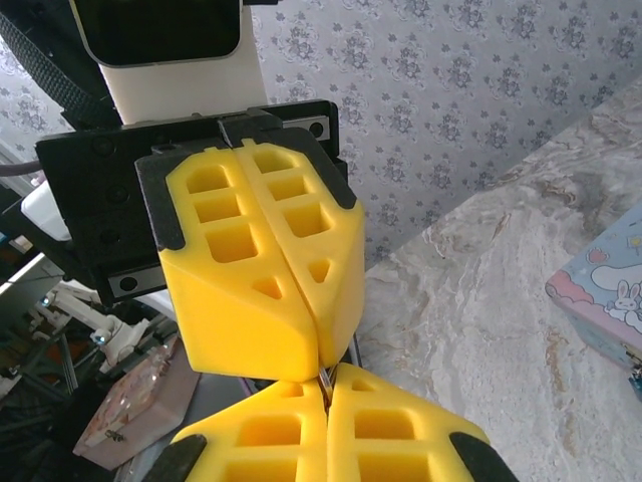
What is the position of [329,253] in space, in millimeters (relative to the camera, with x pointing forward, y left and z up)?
(89, -2, -3)

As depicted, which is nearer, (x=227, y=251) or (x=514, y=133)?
(x=227, y=251)

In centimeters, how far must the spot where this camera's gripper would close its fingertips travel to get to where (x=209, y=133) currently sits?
8.8

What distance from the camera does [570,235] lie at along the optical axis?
45.6 centimetres

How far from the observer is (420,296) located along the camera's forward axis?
0.56 metres

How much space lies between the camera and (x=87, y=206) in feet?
0.40

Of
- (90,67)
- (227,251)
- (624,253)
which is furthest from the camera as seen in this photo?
(624,253)

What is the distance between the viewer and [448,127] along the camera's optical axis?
66.9 cm

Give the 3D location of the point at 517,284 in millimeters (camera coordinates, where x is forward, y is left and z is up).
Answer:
(457, -228, -51)

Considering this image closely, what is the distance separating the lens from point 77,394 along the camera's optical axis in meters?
3.06

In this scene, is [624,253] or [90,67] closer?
[90,67]

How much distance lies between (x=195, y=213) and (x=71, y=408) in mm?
3696

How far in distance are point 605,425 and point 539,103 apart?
0.54m

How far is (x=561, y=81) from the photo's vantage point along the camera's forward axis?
2.119ft

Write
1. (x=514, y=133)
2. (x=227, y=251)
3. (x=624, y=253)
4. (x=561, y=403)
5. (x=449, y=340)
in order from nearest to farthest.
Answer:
(x=227, y=251) → (x=624, y=253) → (x=561, y=403) → (x=449, y=340) → (x=514, y=133)

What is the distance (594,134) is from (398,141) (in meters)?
0.28

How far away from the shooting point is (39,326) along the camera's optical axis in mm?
3228

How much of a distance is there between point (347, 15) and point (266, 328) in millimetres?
624

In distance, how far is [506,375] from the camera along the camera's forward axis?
1.265ft

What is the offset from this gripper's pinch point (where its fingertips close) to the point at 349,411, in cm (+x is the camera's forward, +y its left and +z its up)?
(-2.2, -0.4, 0.5)

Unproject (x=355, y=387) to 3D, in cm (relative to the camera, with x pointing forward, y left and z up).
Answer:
(8.2, -0.7, -3.1)

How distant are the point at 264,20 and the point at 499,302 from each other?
0.52m

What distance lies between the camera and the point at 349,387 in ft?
0.27

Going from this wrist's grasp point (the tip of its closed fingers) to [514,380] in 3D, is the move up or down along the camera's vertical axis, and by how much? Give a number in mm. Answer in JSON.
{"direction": "down", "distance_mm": 99}

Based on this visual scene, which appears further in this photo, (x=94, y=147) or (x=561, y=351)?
(x=561, y=351)

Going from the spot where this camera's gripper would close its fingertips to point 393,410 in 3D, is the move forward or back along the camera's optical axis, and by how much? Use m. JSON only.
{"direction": "back", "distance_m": 0.022}

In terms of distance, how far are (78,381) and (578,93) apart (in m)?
3.92
